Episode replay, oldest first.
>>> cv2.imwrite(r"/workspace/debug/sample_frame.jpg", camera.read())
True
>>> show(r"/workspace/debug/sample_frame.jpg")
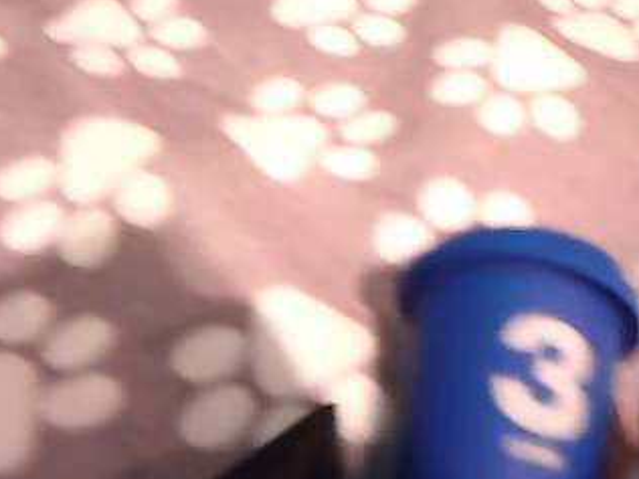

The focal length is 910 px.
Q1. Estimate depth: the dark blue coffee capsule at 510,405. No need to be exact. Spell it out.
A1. One hundred eleven millimetres

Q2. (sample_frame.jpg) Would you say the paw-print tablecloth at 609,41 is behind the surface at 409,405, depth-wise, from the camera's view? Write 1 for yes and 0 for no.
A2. 1

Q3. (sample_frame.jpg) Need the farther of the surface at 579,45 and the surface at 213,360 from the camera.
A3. The surface at 579,45

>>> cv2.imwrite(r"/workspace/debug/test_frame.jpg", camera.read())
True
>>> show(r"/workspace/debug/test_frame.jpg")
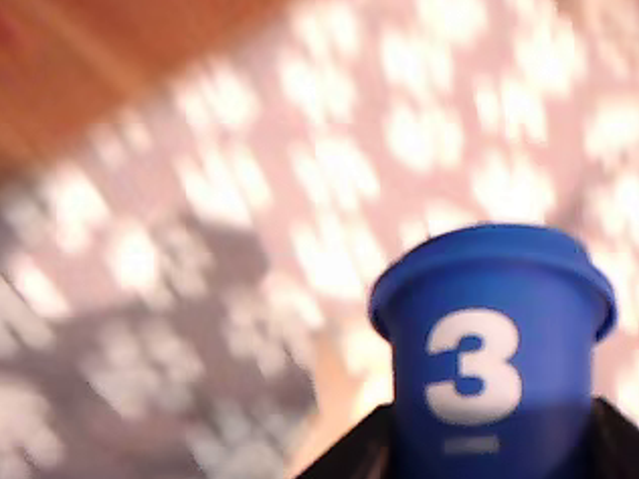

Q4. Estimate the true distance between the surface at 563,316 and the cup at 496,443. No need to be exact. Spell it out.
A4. Nineteen millimetres

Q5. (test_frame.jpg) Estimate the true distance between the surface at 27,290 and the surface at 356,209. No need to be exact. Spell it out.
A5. One hundred sixteen millimetres

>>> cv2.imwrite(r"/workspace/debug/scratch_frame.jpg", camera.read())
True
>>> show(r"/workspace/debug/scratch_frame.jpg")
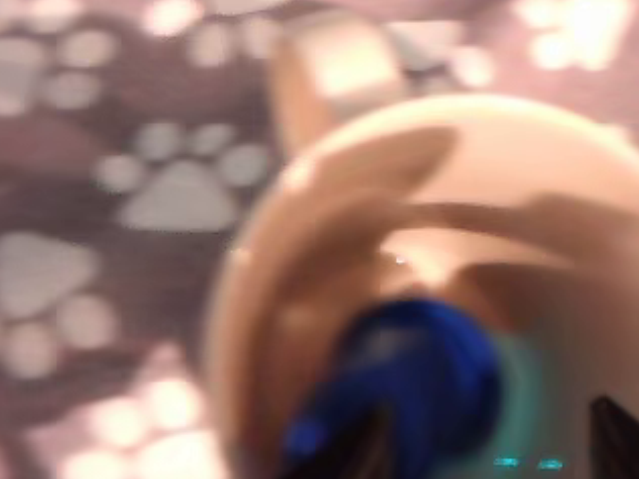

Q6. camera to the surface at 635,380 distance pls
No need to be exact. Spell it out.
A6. One hundred fifty-two millimetres

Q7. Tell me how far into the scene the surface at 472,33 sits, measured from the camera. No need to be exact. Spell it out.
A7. Two hundred twenty-three millimetres

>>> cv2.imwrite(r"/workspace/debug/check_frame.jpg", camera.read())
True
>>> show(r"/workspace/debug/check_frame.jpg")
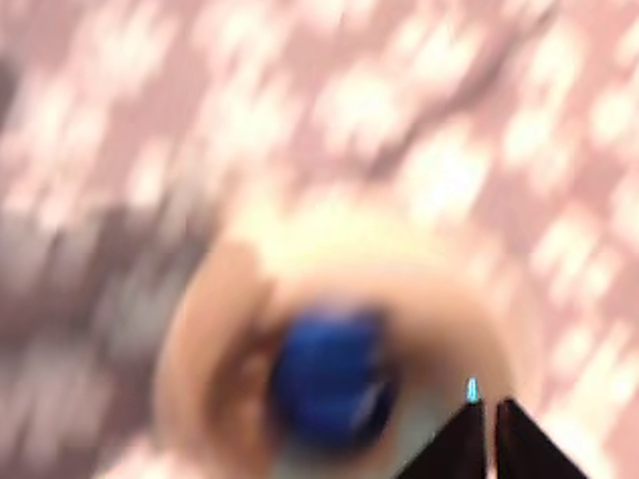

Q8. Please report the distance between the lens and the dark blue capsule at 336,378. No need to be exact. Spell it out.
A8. Two hundred thirty-five millimetres

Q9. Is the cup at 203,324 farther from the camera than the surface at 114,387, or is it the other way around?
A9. The surface at 114,387

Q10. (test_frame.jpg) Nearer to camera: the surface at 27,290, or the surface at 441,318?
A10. The surface at 441,318

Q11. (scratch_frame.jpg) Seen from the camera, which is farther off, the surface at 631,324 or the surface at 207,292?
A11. The surface at 207,292

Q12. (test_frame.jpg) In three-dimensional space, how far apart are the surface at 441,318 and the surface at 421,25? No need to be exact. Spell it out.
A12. Three hundred fourteen millimetres

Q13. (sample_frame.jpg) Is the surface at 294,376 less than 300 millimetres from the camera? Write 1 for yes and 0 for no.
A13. 1

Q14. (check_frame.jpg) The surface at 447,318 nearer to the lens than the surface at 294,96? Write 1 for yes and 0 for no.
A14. 1

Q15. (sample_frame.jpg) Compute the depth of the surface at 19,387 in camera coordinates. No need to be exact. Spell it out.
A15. One hundred forty-seven millimetres

